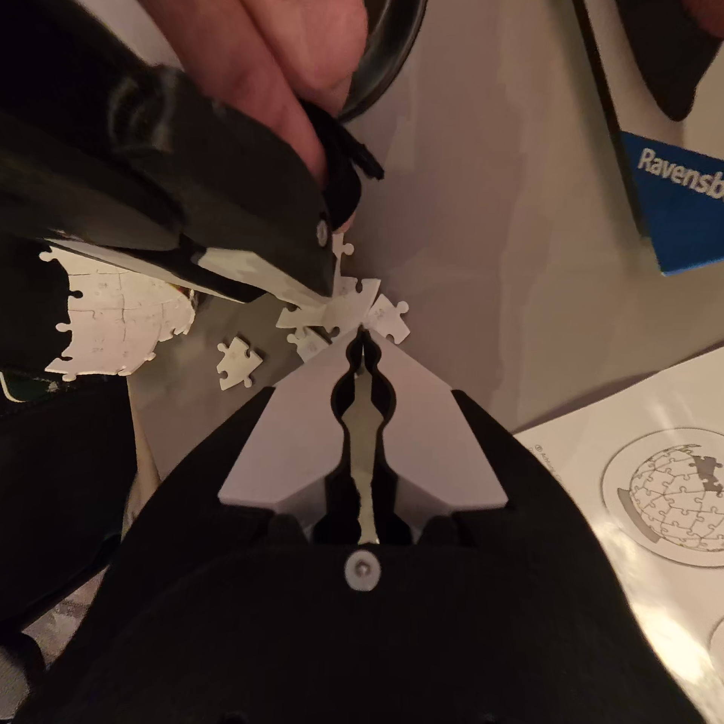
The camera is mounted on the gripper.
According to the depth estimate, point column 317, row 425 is 8 cm from the camera.
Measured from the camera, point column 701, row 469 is 11 cm away.
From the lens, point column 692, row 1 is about 7 cm away.
